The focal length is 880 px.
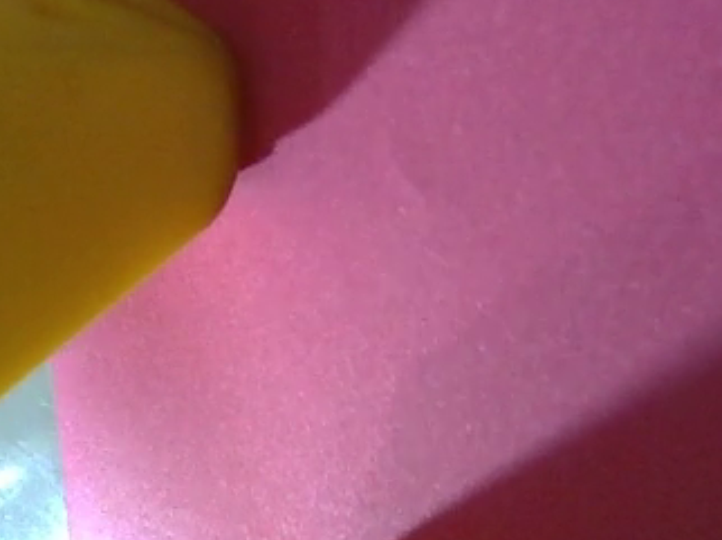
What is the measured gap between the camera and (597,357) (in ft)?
0.21

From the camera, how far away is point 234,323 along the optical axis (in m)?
0.09

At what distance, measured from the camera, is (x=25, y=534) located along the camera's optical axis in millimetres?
141

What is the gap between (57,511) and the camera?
0.13 metres

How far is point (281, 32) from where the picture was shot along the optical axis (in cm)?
7.5

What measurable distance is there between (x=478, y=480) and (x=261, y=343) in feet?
0.09

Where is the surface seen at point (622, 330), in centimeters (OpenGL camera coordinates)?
(1.8, -0.4, -6.3)

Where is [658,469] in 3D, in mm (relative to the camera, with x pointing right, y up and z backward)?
(22, -15, -64)

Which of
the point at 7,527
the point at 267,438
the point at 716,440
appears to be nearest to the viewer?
the point at 716,440

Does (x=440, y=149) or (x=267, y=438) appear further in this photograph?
(x=267, y=438)

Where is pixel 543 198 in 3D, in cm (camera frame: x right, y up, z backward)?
(1.3, 0.5, -6.4)

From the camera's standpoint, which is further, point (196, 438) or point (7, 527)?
point (7, 527)

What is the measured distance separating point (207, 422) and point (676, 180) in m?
0.06

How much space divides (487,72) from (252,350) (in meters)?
0.04

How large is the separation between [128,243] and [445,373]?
28mm

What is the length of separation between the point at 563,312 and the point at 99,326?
0.06 m

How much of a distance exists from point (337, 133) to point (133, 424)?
5.3 centimetres

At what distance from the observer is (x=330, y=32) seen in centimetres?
7.2

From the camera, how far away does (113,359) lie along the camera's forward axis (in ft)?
0.35

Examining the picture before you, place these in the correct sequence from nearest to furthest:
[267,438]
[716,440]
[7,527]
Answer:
[716,440]
[267,438]
[7,527]

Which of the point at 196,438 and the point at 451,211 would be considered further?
the point at 196,438

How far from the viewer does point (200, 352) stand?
0.313 ft

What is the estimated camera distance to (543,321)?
67 millimetres
